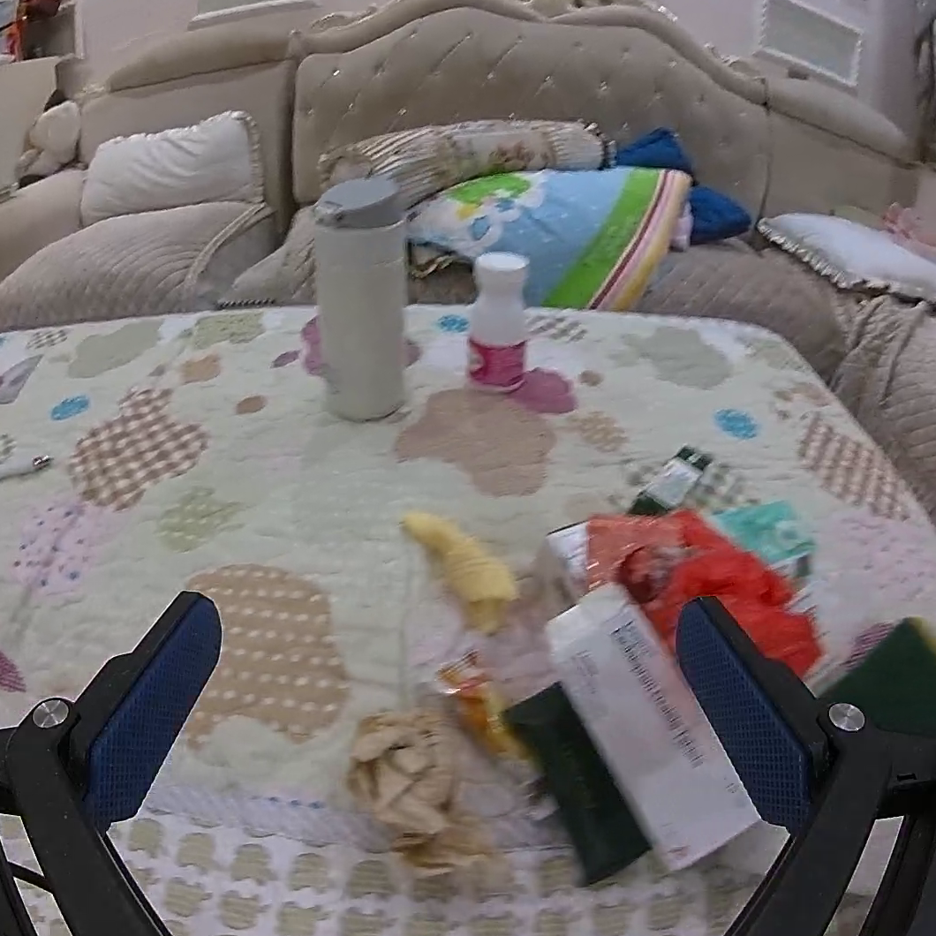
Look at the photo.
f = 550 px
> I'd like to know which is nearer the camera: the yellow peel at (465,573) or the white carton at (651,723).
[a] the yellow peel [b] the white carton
[b]
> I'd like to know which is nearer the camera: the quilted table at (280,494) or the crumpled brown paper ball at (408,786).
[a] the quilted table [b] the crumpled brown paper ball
[b]
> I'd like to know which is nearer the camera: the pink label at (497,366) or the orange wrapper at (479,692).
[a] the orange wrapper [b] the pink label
[a]
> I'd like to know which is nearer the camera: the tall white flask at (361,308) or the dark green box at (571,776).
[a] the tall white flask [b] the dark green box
[b]
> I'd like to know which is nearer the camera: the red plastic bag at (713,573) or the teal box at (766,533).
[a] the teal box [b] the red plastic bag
[b]
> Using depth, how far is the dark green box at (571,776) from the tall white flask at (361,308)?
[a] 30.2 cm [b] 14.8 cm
[a]
